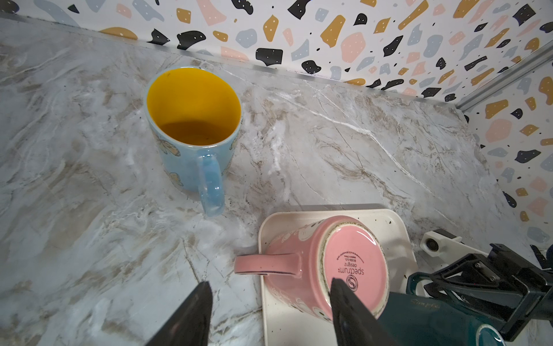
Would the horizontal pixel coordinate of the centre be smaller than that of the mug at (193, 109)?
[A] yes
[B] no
[B]
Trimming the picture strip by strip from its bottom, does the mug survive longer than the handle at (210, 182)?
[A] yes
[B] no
[A]
